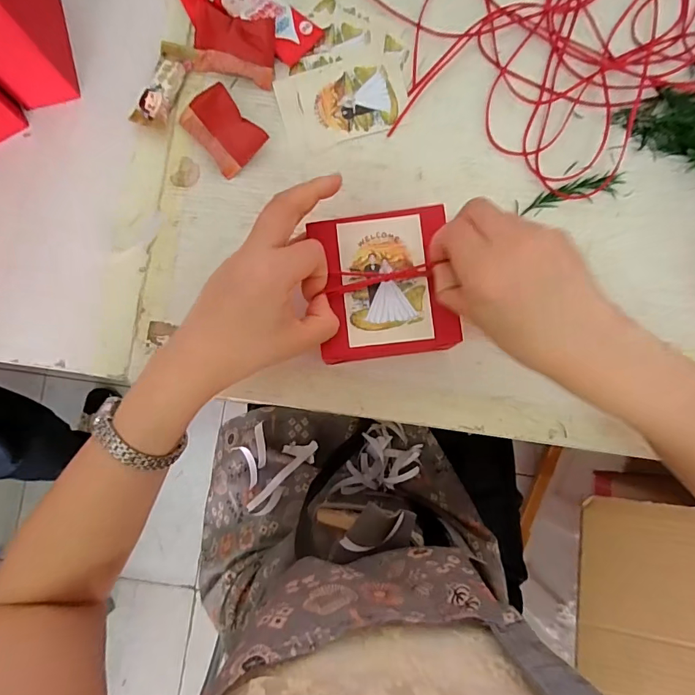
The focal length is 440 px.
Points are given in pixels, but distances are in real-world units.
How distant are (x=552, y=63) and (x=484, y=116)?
75mm

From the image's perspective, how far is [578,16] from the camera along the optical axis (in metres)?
0.40

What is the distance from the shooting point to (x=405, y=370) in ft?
1.17

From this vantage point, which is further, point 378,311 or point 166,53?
point 166,53

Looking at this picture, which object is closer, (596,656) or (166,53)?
(166,53)

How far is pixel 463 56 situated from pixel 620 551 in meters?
0.50

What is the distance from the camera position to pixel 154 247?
1.226 ft

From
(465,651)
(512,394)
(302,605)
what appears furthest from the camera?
(512,394)

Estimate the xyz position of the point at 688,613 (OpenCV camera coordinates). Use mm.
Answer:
(317, 248, 401)

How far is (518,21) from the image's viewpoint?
0.40 m

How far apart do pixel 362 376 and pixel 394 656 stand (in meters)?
0.19

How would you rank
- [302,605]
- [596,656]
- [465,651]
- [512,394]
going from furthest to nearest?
[596,656]
[512,394]
[302,605]
[465,651]

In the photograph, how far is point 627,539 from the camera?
450 mm

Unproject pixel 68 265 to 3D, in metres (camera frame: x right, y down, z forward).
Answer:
(-0.232, -0.067, 0.368)

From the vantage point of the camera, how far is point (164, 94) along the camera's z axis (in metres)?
0.38

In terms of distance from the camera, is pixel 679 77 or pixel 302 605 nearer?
pixel 302 605

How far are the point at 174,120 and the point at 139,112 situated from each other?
30mm

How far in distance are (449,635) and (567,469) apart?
80.7 centimetres

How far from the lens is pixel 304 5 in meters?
0.40

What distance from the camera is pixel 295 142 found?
38.5 cm

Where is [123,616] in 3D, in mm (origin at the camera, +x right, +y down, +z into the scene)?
(-558, 674, 1052)

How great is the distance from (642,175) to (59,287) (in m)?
0.49

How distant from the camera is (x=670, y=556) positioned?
1.375ft
